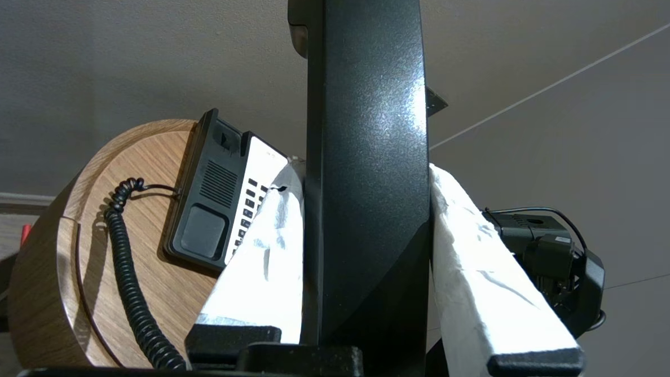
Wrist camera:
Could you figure out which of the phone handset near [367, 181] and the spot at pixel [198, 91] is farther away?
spot at pixel [198, 91]
For my depth test, please say which of the spot at pixel [48, 261] and the spot at pixel [578, 90] is the farther object.
spot at pixel [578, 90]
Depth order question: does the spot at pixel [599, 198] come after the spot at pixel [380, 156] going away from the camera? (Y/N)
Y
Tell me if the spot at pixel [612, 175] is beyond 2000 mm from the camera. (Y/N)
N
what depth is the spot at pixel [546, 105] at
Answer in millimeters.
956
In three-dimensional space, how far apart are the spot at pixel [48, 261] and the phone handset near [367, 181] in millimeters?
375
